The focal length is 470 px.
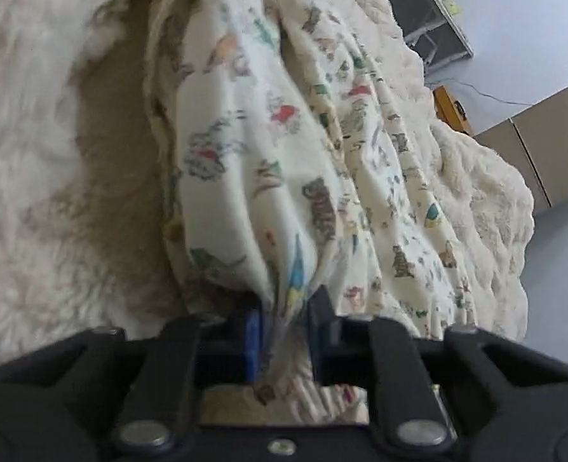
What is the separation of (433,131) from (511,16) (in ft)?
6.006

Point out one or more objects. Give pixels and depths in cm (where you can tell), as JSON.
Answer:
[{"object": "garment", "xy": [285, 126]}, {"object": "beige cabinet", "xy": [566, 147], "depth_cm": 151.3}]

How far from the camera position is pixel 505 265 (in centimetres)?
68.0

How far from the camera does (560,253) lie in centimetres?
184.8

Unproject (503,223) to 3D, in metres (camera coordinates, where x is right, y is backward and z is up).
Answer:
(0.356, -0.707, 0.007)

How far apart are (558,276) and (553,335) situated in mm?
273

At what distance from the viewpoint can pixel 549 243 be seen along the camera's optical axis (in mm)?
1882

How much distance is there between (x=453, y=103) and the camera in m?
1.891

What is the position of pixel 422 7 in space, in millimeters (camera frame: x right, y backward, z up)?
(630, -1890, 997)

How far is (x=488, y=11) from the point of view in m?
2.072

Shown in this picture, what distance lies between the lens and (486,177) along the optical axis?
0.723 m

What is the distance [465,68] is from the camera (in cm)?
214.2

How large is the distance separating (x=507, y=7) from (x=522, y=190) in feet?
5.815

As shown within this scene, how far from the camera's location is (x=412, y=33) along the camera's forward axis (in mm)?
1908
